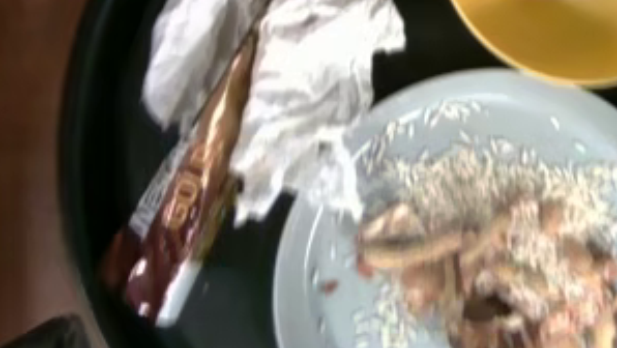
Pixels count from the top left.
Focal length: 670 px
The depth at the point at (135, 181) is 30.2 centimetres.
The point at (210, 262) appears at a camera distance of 30.6 centimetres.
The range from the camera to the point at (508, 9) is 25.0 centimetres.
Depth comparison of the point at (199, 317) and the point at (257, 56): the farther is the point at (199, 317).
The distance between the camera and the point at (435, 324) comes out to 30.3 centimetres.
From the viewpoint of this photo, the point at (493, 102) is 28.6 centimetres away.
